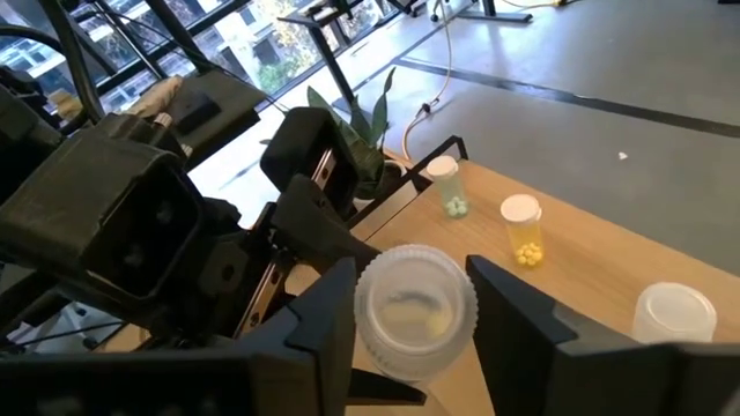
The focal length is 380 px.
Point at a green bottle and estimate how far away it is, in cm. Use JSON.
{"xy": [449, 188], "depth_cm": 34.9}
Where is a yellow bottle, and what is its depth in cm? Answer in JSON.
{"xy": [522, 229], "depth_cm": 27.0}
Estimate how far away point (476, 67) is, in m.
2.527
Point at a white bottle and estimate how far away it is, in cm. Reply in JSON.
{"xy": [674, 314], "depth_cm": 18.7}
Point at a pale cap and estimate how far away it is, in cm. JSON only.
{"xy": [413, 311], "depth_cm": 9.4}
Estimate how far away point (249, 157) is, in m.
3.009
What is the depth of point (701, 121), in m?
1.538
